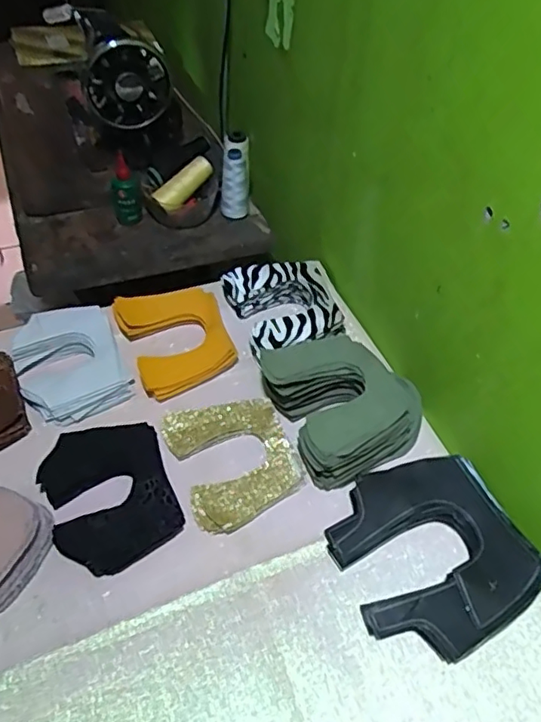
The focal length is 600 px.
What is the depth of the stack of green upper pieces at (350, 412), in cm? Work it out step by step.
Endpoints: (271, 349), (345, 486)
Actual size ≈ 18.4 cm
Size in the image = √((345 − 271)² + (486 − 349)²) = 156 px
Depth = focal length × actual size / size in the image = 600 × 18.4 / 156 = 70.8 cm
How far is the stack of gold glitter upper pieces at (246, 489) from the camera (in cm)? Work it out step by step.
Endpoints: (185, 409), (233, 532)
Actual size ≈ 15.0 cm
Size in the image = √((233 − 185)² + (532 − 409)²) = 132 px
Depth = focal length × actual size / size in the image = 600 × 15.0 / 132 = 68.2 cm
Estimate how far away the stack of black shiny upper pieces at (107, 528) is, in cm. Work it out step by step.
Endpoints: (67, 432), (115, 574)
Actual size ≈ 16.0 cm
Size in the image = √((115 − 67)² + (574 − 432)²) = 150 px
Depth = focal length × actual size / size in the image = 600 × 16.0 / 150 = 64.0 cm
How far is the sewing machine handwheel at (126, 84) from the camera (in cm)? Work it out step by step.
Endpoints: (126, 38), (126, 131)
Actual size ≈ 14.5 cm
Size in the image = 131 − 38 = 93 px
Depth = focal length × actual size / size in the image = 600 × 14.5 / 93 = 93.5 cm
